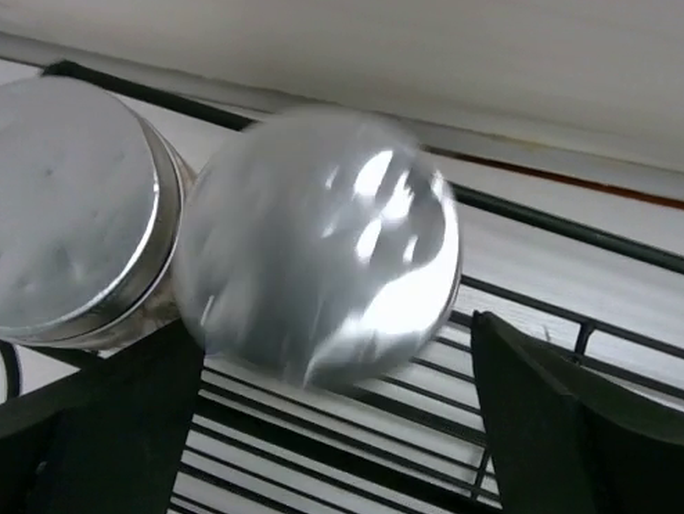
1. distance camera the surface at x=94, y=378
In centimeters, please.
10.0 cm
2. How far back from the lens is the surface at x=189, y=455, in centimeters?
37.9 cm
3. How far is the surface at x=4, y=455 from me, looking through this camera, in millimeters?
68 mm
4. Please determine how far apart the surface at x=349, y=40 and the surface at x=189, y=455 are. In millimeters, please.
298 mm
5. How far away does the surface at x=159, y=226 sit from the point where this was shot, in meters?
0.113 m
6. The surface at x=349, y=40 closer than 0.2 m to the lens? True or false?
false
